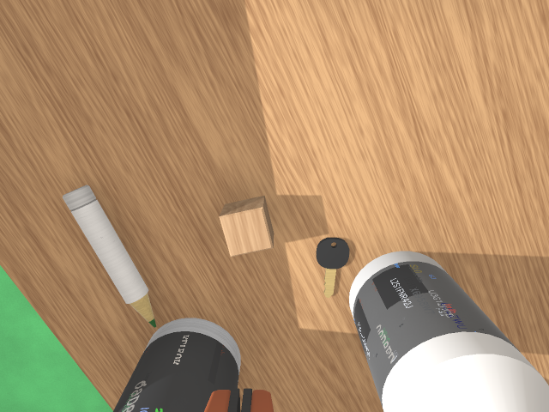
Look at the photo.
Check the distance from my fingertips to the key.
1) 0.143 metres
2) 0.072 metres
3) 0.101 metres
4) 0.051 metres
1)
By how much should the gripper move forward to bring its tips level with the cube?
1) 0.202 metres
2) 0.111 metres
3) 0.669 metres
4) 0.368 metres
2)
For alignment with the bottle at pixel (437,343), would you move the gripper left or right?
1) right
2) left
1)
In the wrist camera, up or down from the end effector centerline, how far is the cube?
up by 0.010 metres
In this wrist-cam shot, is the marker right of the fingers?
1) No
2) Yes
1)
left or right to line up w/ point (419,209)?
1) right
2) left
1)
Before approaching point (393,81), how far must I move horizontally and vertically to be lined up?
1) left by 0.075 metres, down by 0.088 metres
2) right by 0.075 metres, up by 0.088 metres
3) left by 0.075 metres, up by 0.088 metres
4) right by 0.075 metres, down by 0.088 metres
2)
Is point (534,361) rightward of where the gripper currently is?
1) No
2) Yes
2)
